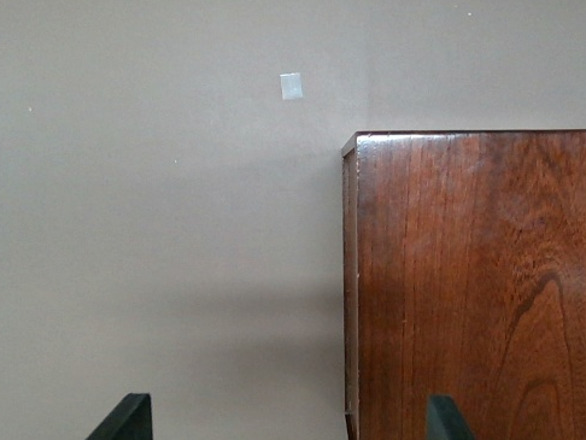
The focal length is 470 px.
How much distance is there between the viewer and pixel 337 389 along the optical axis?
1.924 feet

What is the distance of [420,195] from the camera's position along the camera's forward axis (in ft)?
1.18

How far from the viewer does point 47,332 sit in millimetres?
594

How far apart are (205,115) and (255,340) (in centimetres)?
28.2

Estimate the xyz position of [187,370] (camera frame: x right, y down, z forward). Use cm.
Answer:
(-13.2, 19.0, 59.1)

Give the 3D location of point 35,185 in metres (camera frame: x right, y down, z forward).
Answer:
(-0.310, -0.042, 0.580)

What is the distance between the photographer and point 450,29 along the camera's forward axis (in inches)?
21.53

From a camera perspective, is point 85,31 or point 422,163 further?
point 85,31

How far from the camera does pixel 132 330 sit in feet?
1.93

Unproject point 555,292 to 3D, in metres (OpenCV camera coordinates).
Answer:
(0.211, 0.058, 0.362)

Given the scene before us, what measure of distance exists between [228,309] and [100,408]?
0.21 metres

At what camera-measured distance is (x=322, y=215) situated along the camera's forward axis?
57.1 centimetres

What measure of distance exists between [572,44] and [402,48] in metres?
0.21

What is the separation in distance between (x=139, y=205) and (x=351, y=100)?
28.6 centimetres

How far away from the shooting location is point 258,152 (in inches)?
22.34

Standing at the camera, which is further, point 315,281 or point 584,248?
point 315,281

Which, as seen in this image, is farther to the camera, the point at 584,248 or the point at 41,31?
the point at 41,31

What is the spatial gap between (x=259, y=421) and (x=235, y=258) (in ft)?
0.70

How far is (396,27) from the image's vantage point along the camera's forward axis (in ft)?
1.80

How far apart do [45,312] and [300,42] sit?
45.5cm

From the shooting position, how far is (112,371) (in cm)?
59.5
